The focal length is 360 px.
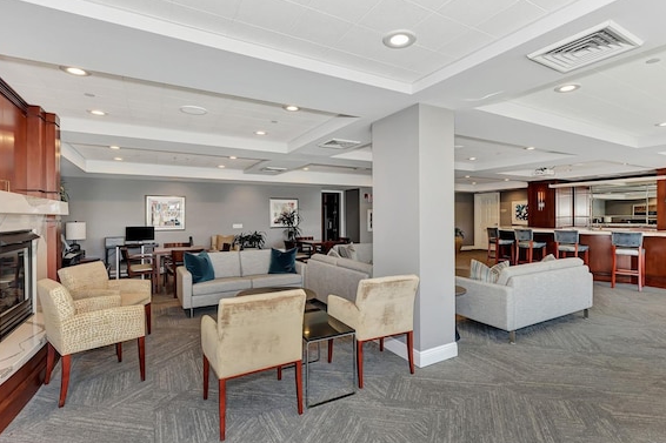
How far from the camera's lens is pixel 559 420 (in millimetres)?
2483

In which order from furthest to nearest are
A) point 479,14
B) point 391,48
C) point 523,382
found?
point 523,382 > point 391,48 > point 479,14

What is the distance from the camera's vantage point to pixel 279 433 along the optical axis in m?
2.45

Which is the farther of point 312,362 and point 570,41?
point 312,362

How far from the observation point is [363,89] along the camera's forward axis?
3.09 meters

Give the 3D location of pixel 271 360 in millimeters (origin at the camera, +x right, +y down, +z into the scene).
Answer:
(-432, 980, 2582)

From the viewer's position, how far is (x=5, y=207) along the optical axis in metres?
2.78

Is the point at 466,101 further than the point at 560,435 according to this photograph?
Yes

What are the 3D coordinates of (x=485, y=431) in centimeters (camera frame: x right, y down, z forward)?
(102, 140, 238)

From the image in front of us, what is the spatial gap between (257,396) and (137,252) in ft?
24.8

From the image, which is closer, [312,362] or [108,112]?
[312,362]

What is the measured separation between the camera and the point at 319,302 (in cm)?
570

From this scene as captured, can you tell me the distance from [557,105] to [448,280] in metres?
2.42

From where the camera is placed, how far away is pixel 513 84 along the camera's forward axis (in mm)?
2903

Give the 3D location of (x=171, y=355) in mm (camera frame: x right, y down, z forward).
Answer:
(-1661, 1382, 3810)

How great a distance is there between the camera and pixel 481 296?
4.14 meters

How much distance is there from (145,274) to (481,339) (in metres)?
6.20

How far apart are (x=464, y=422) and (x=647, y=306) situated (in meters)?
4.84

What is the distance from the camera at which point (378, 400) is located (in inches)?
111

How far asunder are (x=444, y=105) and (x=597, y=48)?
4.39 ft

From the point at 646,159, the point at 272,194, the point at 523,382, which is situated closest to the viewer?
the point at 523,382

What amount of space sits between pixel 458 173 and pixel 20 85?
26.8 feet

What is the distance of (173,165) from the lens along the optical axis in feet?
27.1
